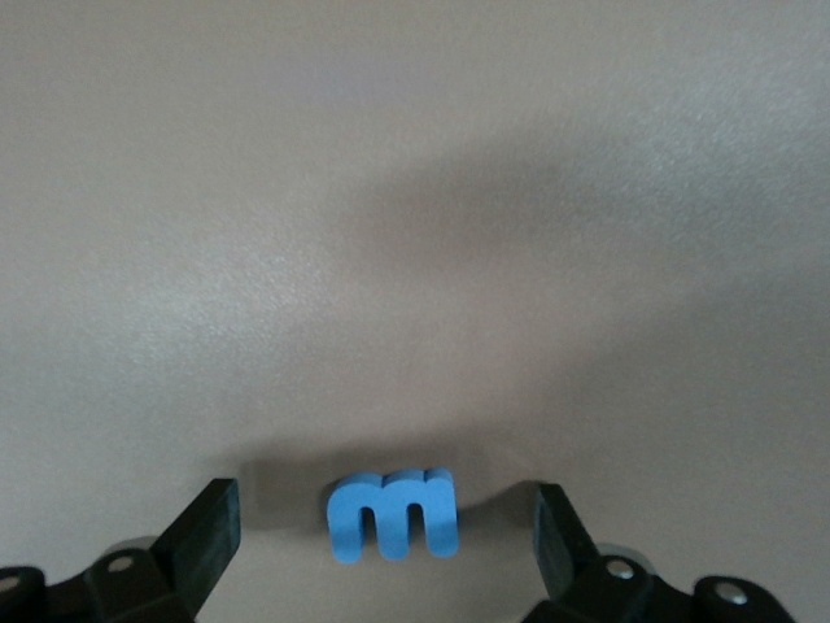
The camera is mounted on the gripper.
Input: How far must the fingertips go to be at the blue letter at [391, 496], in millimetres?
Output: 25
